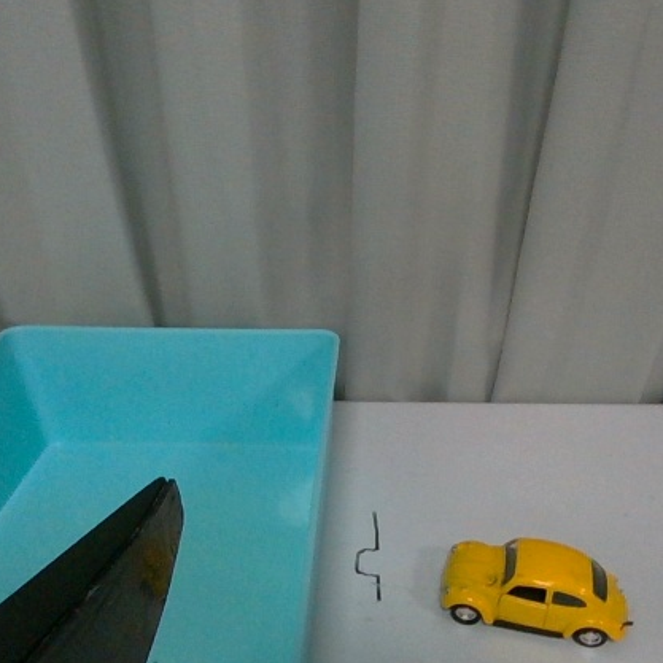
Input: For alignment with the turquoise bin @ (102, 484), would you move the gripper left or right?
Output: left
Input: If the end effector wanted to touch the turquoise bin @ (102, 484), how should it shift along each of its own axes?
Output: Left 20.2 centimetres; down 24.4 centimetres; forward 27.1 centimetres
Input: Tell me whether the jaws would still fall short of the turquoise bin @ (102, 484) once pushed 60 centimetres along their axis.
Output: No
